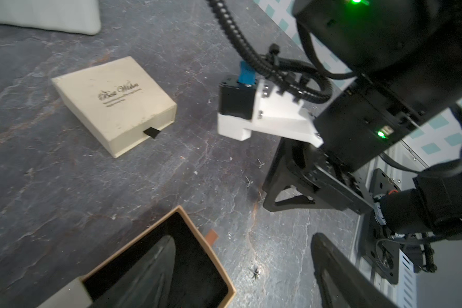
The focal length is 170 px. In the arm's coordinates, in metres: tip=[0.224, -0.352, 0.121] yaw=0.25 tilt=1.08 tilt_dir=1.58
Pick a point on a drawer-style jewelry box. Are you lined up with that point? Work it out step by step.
Drawer-style jewelry box: at (198, 238)
Spot straight below the gripper: (206, 253)
Error right in the picture ≈ -0.008 m
Error up in the picture ≈ 0.011 m
Picture right, in the arm's axes = (cos(yaw), sin(yaw)) = (cos(0.25), sin(0.25)) = (0.969, 0.247)
Picture up, in the arm's axes = (-sin(yaw), cos(yaw)) = (-0.247, 0.969)
Move = error right × picture right + error up × picture up = -0.008 × (0.969, 0.247) + 0.011 × (-0.247, 0.969) = (-0.010, 0.009) m
Target = tip + move = (0.224, -0.352) + (-0.010, 0.009) = (0.214, -0.343) m
Length of the move = √((-0.010)² + 0.009²) = 0.013 m
Lined up (within 0.02 m)? 0.013 < 0.02, so yes
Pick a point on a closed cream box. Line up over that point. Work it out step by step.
Closed cream box: at (117, 104)
Spot straight below the gripper: (206, 253)
Error right in the picture ≈ -0.108 m
Error up in the picture ≈ 0.120 m
Picture right, in the arm's axes = (cos(yaw), sin(yaw)) = (cos(0.25), sin(0.25)) = (0.969, 0.247)
Picture up, in the arm's axes = (-sin(yaw), cos(yaw)) = (-0.247, 0.969)
Move = error right × picture right + error up × picture up = -0.108 × (0.969, 0.247) + 0.120 × (-0.247, 0.969) = (-0.134, 0.090) m
Target = tip + move = (0.224, -0.352) + (-0.134, 0.090) = (0.090, -0.262) m
Length of the move = √((-0.134)² + 0.090²) = 0.161 m
Lined up before moving (within 0.02 m)? 0.161 ≥ 0.02, so no
